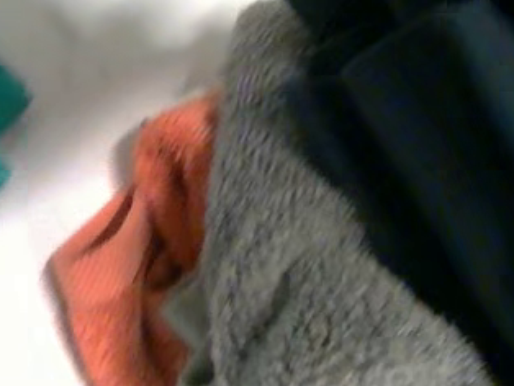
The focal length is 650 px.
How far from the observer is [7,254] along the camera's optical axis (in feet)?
0.62

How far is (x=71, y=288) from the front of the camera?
0.613 feet

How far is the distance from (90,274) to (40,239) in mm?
24

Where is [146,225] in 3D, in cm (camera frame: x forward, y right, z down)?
(21.0, -3.6, 1.0)

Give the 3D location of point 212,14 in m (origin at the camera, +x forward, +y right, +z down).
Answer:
(0.333, -0.024, -0.095)

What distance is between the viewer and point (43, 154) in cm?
20.9

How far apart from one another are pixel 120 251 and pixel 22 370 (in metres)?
0.04

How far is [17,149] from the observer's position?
200mm

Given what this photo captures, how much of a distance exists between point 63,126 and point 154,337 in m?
0.08

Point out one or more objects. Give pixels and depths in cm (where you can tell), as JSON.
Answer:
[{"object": "grey fleece cloth", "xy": [336, 358]}, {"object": "orange cloth", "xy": [131, 309], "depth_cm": 19.4}]

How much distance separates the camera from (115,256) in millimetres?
192

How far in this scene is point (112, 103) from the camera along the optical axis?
0.24 metres

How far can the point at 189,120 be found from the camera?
214 millimetres

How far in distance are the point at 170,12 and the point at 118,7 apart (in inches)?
1.58

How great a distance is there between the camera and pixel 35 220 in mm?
200
